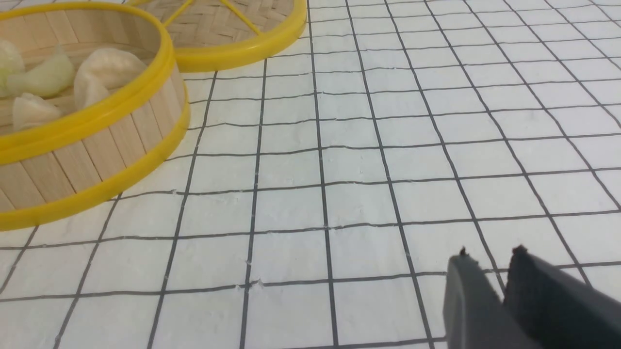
Q: Range to the steamer at column 96, row 146? Use a full sentence.
A: Measured from the camera, the steamer at column 96, row 146 is 0.291 m away.
Q: When you look at this picture and think about how far things are from the camera, which would you say is nearer, pixel column 243, row 326 or pixel column 194, row 120? Use a full sentence.
A: Of pixel column 243, row 326 and pixel column 194, row 120, the one in front from the camera's view is pixel column 243, row 326.
Q: How far from the camera would you say pixel column 246, row 277 is? Use a full sentence.
A: Pixel column 246, row 277 has a depth from the camera of 0.260 m.
Q: Distance of pixel column 403, row 235 from the lens? Use a full sentence.
A: From the viewpoint of this photo, pixel column 403, row 235 is 0.279 m away.
Q: Depth to pixel column 388, row 42, please. Use a full sentence.
A: The camera sees pixel column 388, row 42 at a depth of 0.474 m.
Q: How far is pixel column 243, row 326 away from pixel column 403, row 235? Use a full sentence.
A: Taking depth into account, pixel column 243, row 326 and pixel column 403, row 235 are 0.112 m apart.
Q: Could you tell me how far apart pixel column 374, row 75 and the steamer at column 96, row 146 really are? Use a full sentence.
A: In the real scene, pixel column 374, row 75 and the steamer at column 96, row 146 are separated by 0.254 m, point to point.
